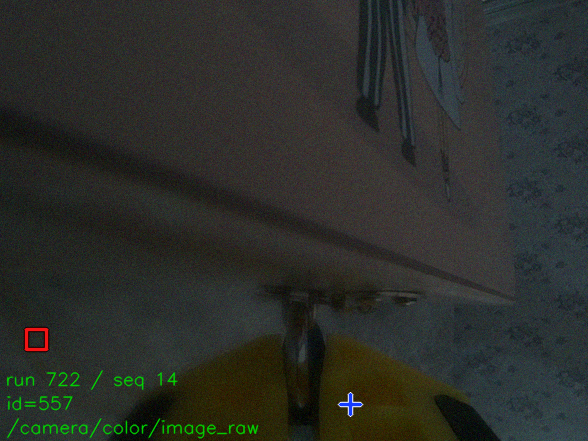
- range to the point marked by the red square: 0.106 meters
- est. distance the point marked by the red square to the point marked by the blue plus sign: 0.097 meters
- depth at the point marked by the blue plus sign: 0.062 meters
